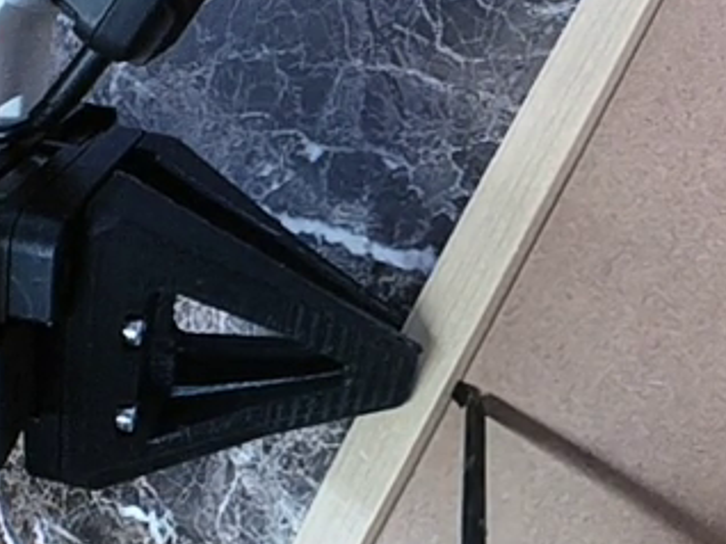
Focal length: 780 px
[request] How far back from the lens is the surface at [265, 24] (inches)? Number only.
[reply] 11.4
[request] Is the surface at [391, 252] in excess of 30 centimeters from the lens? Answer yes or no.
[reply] no
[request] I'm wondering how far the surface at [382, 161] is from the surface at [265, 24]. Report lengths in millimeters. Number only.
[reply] 91
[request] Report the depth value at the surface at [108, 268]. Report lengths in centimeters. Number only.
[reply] 14.5
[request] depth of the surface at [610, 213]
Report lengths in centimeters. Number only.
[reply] 17.0
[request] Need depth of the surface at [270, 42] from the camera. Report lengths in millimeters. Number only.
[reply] 284
